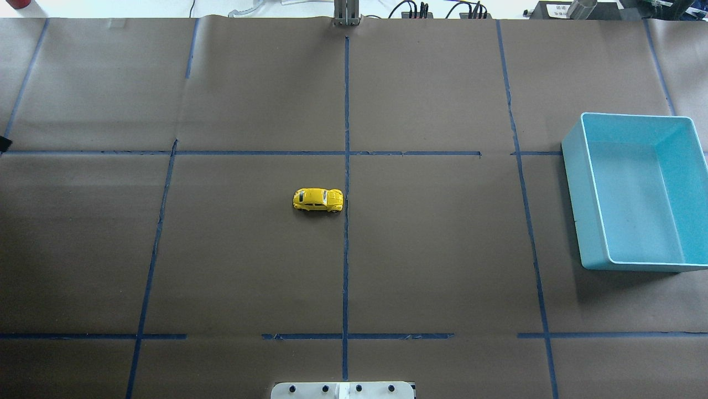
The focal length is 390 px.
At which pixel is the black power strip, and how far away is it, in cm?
(404, 10), 118.3 cm
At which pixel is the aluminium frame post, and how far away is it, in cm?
(346, 13), 99.1 cm
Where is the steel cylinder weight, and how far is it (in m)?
(578, 9), 1.076 m
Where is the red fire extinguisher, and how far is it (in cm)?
(15, 4), 116.8 cm
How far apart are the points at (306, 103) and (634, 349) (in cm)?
86.9
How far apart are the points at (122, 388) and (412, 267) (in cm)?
59.5
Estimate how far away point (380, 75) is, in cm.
98.0
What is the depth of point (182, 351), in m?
0.743
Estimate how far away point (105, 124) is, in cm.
92.6
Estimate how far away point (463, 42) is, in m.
1.019
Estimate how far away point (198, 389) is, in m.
0.718
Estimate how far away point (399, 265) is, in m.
0.806
